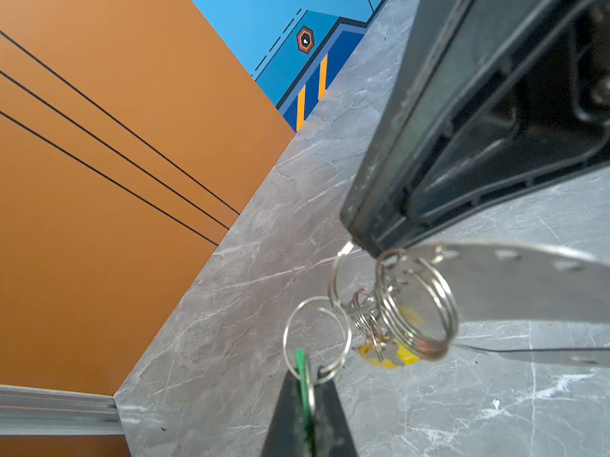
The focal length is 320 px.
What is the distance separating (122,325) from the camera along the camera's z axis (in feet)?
1.91

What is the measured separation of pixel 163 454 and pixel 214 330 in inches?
6.88

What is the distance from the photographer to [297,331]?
1.549 ft

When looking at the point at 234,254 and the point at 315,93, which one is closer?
the point at 234,254

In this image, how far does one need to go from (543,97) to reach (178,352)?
0.62m

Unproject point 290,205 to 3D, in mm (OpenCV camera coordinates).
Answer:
(-27, -41, 589)

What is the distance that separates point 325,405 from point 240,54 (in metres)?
0.58

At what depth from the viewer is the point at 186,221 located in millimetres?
588

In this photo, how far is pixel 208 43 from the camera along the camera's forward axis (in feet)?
1.63

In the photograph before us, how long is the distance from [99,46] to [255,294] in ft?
1.32

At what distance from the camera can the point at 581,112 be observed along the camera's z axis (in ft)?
0.25

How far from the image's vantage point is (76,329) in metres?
0.53

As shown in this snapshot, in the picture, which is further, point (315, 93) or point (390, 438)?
point (315, 93)

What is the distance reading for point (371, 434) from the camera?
1.206ft

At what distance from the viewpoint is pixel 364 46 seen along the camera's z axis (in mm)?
679

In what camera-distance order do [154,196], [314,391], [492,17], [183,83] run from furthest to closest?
1. [154,196]
2. [183,83]
3. [314,391]
4. [492,17]

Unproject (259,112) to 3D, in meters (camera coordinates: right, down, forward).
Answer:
(-0.088, -0.212, 0.603)

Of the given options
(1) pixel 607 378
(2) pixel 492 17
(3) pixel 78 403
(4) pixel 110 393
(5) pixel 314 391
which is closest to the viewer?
(2) pixel 492 17

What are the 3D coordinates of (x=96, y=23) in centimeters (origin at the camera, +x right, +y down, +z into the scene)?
(-27.2, -25.2, 40.1)

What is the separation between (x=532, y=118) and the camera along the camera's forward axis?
3.43 inches

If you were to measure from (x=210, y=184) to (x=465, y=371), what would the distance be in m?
0.48

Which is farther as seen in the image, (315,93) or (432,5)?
(315,93)

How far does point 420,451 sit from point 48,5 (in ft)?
2.07
